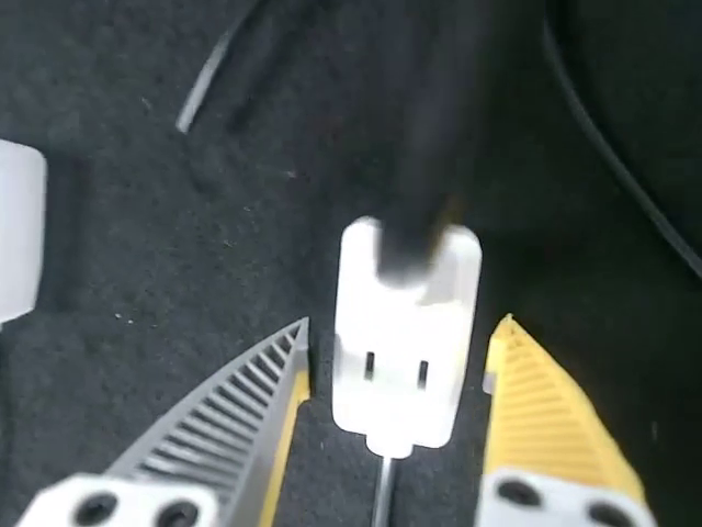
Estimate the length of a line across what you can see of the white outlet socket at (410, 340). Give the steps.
Actual size ≈ 2.9 cm
Opposite edges: (336, 333), (467, 346)
Size in the image = √((467 − 336)² + (346 − 333)²) = 132 px
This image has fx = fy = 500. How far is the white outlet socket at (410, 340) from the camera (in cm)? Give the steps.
Depth = focal length × actual size ÷ size in the image = 500 × 2.9 ÷ 132 = 11.0 cm
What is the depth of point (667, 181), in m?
0.114
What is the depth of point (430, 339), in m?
0.108
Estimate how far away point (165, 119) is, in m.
0.136
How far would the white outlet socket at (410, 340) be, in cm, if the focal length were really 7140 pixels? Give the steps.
Depth = focal length × actual size ÷ size in the image = 7140 × 2.9 ÷ 132 = 156.9 cm
